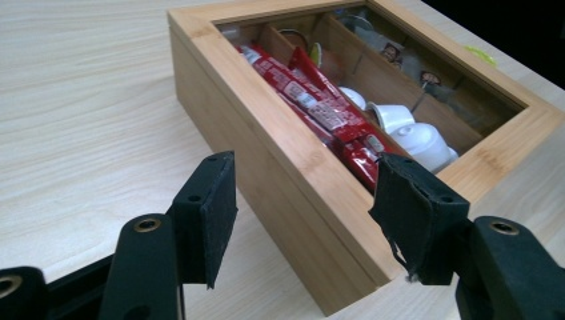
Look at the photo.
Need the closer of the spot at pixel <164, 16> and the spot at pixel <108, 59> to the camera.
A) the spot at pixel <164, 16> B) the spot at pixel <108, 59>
B)
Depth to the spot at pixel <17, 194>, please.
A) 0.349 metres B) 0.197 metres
B)
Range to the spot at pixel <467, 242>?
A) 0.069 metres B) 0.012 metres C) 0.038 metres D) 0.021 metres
A)
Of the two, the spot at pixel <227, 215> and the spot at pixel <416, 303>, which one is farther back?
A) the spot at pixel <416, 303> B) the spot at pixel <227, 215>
A)
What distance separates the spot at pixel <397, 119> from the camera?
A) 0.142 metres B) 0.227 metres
B)
